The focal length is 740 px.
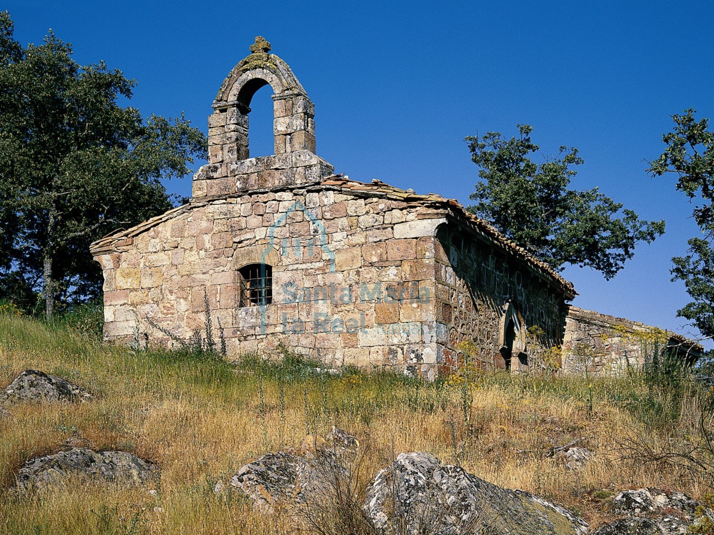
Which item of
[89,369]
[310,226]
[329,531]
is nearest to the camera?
[329,531]

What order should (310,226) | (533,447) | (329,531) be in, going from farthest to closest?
(310,226)
(533,447)
(329,531)

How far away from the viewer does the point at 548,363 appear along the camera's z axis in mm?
14473

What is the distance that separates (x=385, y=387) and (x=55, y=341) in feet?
20.3

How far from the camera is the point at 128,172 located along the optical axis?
855 inches

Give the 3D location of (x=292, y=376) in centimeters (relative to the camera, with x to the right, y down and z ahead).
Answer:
(-104, 177, 1205)

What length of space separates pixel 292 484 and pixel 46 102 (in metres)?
19.1

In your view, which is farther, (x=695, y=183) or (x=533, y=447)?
(x=695, y=183)

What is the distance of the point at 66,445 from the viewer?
25.7 feet

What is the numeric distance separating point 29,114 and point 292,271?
13.4 m

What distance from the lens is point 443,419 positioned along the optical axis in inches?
368

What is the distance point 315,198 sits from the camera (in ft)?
44.5

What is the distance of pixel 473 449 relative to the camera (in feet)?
27.4

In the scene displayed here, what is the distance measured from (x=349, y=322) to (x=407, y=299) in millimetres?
1184

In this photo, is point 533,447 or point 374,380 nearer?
point 533,447

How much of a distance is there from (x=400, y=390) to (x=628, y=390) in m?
3.35

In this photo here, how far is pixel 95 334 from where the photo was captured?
15.2 metres

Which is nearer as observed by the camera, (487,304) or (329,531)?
(329,531)

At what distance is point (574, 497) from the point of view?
711 centimetres

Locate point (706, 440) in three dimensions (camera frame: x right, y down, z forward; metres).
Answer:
(3.70, 1.83, 7.85)

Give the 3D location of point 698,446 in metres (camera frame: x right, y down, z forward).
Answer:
(3.75, 1.96, 8.15)

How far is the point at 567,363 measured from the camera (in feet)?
64.6

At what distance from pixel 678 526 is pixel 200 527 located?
3.82 meters
